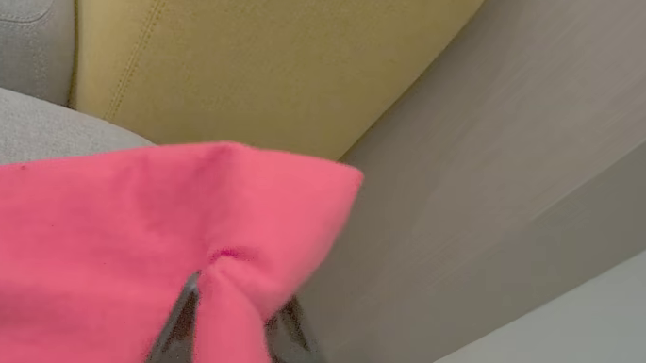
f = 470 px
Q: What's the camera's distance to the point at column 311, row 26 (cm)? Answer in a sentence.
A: The z-distance from the camera to the point at column 311, row 26 is 42.1 cm.
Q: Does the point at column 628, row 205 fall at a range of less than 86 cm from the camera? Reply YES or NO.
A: YES.
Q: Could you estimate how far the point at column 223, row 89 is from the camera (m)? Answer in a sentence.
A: The distance between the lens and the point at column 223, row 89 is 0.436 m.
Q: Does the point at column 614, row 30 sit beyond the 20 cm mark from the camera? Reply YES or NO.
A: YES.
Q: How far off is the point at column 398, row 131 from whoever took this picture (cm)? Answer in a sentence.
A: The depth of the point at column 398, row 131 is 56.2 cm.
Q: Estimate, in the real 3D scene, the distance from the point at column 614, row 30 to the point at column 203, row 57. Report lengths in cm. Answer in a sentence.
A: The estimated distance from the point at column 203, row 57 to the point at column 614, row 30 is 34.3 cm.
